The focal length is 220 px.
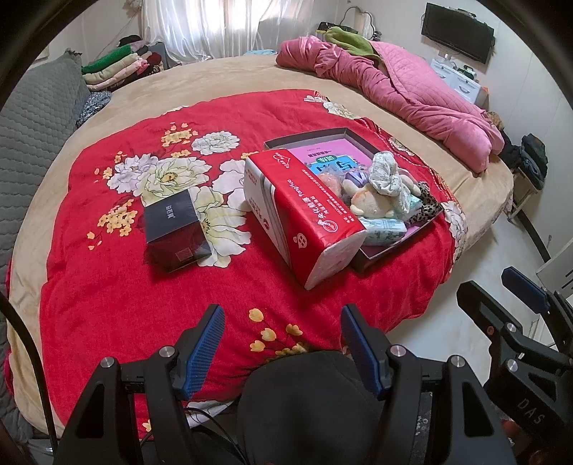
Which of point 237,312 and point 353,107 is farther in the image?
point 353,107

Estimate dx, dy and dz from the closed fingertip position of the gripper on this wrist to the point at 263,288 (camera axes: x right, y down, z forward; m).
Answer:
(-0.026, 0.014, 0.142)

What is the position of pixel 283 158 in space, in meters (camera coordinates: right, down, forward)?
(-0.002, -0.126, 0.285)

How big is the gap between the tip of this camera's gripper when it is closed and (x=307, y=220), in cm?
11.8

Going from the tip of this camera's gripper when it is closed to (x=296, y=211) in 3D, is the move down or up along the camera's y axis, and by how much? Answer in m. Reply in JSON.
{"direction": "up", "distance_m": 0.076}

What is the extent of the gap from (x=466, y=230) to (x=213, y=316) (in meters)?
0.537

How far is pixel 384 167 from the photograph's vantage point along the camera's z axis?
26.1 cm

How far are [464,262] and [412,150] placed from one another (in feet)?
2.629

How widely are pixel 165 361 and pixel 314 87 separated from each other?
100.9cm

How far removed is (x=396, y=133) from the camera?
1.844 ft

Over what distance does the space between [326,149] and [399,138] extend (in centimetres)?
30.4

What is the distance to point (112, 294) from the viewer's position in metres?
0.246

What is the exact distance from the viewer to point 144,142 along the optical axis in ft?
1.474

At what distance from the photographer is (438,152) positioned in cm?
53.2

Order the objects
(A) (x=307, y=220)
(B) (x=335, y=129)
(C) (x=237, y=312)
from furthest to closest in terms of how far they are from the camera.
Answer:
(B) (x=335, y=129) > (C) (x=237, y=312) > (A) (x=307, y=220)

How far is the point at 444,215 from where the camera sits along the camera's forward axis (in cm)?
36.4

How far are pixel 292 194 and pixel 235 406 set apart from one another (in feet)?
0.976

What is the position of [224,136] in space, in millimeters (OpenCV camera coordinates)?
(-145, -275, 466)

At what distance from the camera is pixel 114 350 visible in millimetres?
204

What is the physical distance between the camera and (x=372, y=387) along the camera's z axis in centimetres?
6.4

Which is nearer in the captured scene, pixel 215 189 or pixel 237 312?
pixel 237 312

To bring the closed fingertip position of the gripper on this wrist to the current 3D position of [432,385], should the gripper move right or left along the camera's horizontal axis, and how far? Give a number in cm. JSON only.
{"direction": "right", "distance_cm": 5.8}

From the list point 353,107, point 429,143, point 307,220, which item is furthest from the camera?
point 353,107

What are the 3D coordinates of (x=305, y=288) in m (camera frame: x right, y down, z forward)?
(0.026, 0.048, 0.272)

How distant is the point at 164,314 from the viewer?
0.805 feet

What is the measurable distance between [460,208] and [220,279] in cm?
52.3

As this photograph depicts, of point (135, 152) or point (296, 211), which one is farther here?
point (135, 152)
